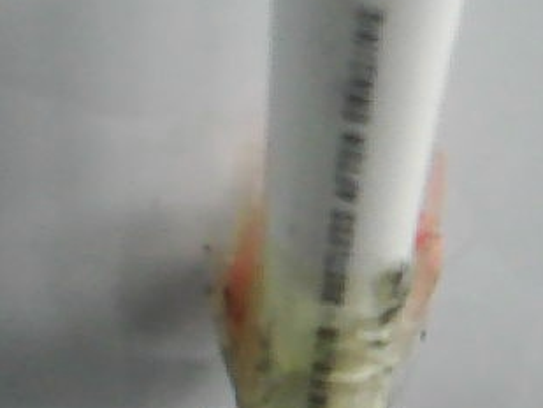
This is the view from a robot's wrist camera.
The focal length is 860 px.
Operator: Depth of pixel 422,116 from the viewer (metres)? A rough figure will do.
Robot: Maybe 0.06m.
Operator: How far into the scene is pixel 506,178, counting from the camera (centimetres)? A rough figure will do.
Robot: 12cm from the camera.
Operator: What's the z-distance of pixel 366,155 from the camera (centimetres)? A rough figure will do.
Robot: I'd say 6cm.
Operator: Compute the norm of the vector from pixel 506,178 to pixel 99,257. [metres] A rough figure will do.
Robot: 0.06m
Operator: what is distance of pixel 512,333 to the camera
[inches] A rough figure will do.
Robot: It's about 6in away.
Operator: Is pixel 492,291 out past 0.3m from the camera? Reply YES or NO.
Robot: NO
